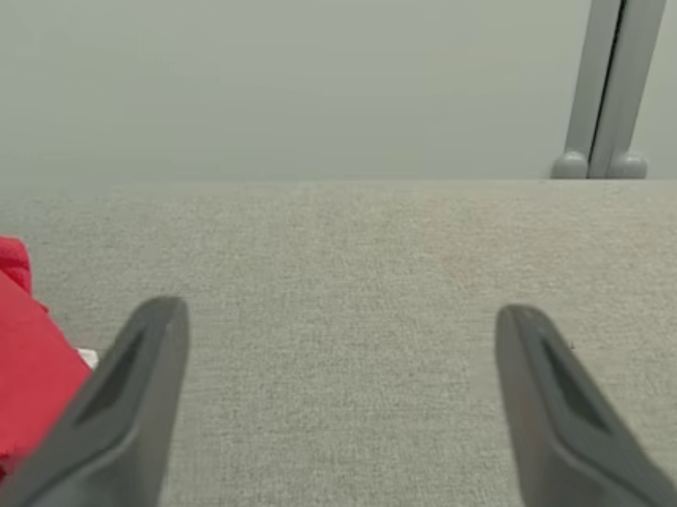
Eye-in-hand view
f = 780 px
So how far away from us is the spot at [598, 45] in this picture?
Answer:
81.4 centimeters
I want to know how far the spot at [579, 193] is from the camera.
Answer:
49.9 centimeters
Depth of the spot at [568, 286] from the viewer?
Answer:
38.7 centimeters
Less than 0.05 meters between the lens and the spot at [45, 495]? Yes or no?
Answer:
No
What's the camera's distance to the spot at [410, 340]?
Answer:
34.5 centimeters
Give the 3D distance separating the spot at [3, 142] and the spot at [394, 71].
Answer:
42.6 centimeters
